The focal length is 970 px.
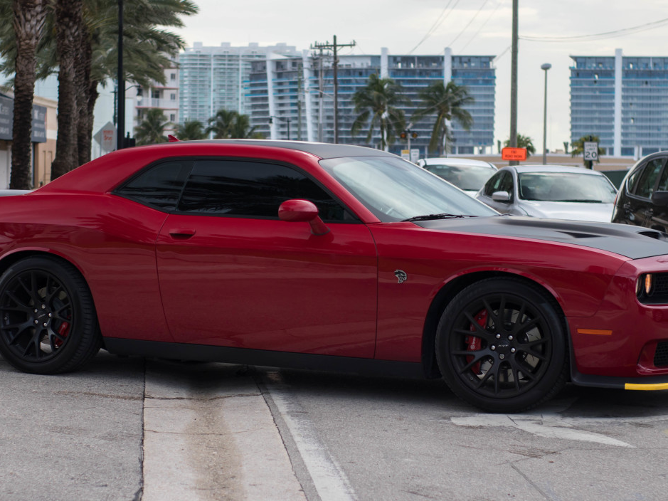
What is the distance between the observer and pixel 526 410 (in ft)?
16.8

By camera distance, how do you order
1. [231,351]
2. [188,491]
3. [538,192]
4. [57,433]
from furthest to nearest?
[538,192], [231,351], [57,433], [188,491]

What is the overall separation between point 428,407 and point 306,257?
3.48 feet

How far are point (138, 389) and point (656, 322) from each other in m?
2.94

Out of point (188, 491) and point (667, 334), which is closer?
point (188, 491)

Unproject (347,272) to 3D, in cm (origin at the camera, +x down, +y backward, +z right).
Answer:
(12, -525, 7)

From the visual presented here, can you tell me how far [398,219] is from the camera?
17.6 ft

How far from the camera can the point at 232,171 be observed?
573 centimetres

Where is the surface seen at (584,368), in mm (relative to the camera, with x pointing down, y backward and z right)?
(596, -4937, 1269)

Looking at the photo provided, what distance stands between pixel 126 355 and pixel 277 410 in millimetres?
1508

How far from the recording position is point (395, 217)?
212 inches

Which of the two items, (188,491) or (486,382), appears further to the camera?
(486,382)

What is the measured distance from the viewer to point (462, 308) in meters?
5.04

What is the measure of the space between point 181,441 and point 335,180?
1.72 meters

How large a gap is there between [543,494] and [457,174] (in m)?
15.0

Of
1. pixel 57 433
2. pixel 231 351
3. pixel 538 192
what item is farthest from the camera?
pixel 538 192

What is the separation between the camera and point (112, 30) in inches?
1552

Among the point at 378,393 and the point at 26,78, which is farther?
the point at 26,78

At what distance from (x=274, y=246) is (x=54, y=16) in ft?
102

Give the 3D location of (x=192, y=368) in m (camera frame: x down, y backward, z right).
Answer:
(0.79, -6.56, -0.96)

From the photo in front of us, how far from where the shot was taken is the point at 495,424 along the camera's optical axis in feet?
16.1

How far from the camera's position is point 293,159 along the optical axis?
221 inches

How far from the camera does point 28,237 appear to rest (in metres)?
5.99
